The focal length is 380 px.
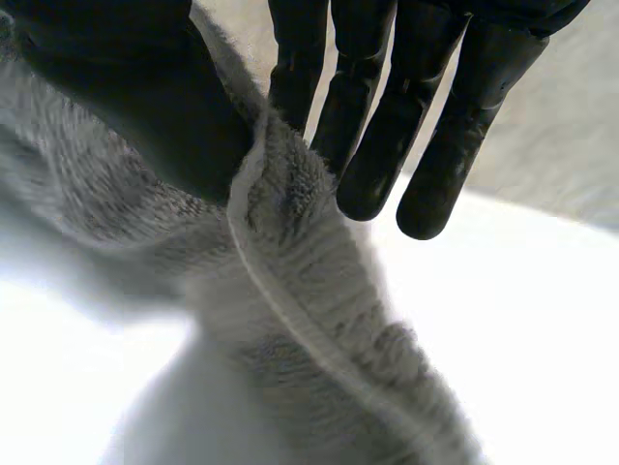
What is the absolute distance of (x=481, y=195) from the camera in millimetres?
618

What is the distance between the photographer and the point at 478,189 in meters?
0.620

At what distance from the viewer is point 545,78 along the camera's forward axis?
1.810 feet

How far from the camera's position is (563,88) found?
551 millimetres

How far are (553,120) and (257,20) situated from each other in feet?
1.584

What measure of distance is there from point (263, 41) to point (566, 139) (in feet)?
1.624

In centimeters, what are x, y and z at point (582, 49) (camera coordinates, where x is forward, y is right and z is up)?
(53.1, 38.9, 25.2)

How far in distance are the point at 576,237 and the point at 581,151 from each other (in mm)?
136

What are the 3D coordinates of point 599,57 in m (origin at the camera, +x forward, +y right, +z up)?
(0.531, 0.412, 0.241)

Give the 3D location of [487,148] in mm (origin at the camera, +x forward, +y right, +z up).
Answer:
(598, 287, 127)

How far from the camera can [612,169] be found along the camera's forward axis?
0.573 metres

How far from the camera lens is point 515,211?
22.84 inches

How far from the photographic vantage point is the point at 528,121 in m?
0.574

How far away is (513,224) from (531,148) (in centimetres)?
14.1

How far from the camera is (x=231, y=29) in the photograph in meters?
0.621

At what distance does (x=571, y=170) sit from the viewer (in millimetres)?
585
